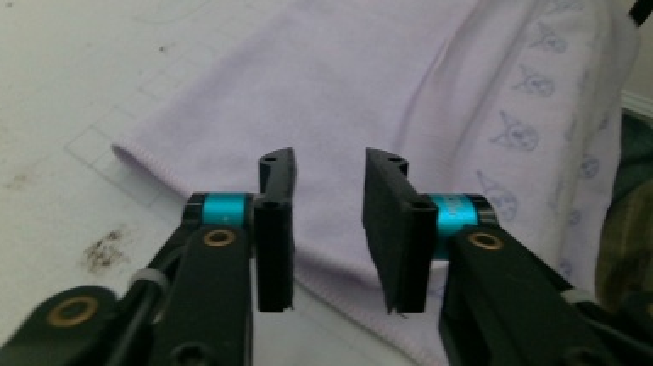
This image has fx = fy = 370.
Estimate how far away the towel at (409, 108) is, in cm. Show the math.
Actual size ≈ 25.2 cm
Edges: (276, 16), (598, 239)
Size in the image = sqrt((598 - 276)^2 + (239 - 16)^2) = 392 px
Distance from the camera = focal length * actual size / size in the image = 370 * 25.2 / 392 = 23.8 cm
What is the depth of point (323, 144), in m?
0.21
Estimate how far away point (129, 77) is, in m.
0.25
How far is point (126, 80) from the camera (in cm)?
24.5
